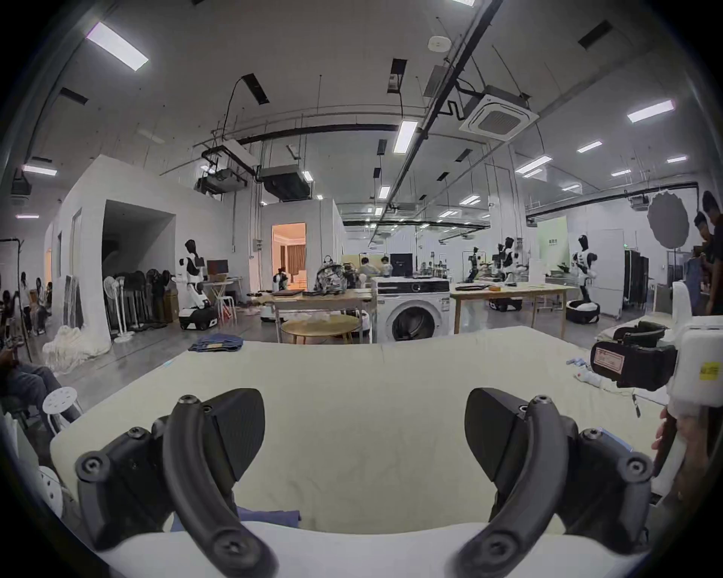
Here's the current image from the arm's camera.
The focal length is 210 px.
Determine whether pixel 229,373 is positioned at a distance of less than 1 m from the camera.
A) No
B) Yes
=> B)
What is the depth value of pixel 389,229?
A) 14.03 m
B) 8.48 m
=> B)
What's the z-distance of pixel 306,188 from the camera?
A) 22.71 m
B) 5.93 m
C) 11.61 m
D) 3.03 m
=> B)
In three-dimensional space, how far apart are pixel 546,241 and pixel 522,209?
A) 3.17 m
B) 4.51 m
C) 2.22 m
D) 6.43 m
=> C)
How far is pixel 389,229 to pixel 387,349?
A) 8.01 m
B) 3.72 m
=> A)
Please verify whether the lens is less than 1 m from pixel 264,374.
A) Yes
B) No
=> A)
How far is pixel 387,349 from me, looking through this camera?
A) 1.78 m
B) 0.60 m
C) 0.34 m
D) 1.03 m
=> D)
